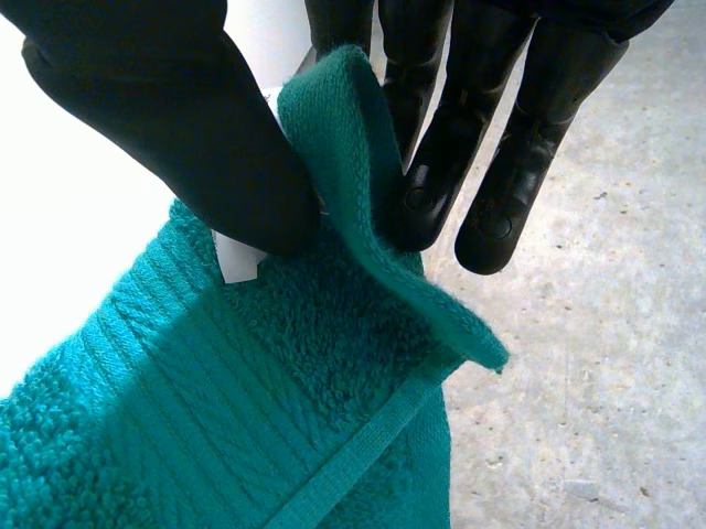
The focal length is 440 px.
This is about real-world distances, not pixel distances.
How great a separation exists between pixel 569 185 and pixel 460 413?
480mm

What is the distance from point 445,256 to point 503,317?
0.531ft

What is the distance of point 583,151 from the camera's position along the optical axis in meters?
0.856

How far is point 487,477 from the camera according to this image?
63.8 centimetres

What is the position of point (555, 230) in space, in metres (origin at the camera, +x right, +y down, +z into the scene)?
(0.379, -0.055, 0.796)

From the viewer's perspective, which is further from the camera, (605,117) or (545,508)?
(605,117)

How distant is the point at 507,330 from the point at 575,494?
9.96 inches

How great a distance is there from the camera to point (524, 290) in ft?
2.492

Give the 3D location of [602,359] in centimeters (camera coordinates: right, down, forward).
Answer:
(39.3, 15.4, 66.8)

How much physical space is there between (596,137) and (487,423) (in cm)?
60.6

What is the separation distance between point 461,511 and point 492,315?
12.25 inches

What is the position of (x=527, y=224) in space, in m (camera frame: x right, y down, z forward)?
(0.338, -0.069, 0.819)

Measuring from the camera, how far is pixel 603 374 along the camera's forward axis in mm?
658

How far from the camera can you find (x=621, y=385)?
64.4cm

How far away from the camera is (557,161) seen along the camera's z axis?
0.863 meters

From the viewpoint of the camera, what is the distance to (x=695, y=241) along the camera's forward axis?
70.9cm

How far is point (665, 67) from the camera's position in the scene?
0.893 metres

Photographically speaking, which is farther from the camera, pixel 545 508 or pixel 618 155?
pixel 618 155

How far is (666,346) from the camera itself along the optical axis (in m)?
0.649

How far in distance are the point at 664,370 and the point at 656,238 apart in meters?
0.230

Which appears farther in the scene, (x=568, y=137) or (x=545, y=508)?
(x=568, y=137)
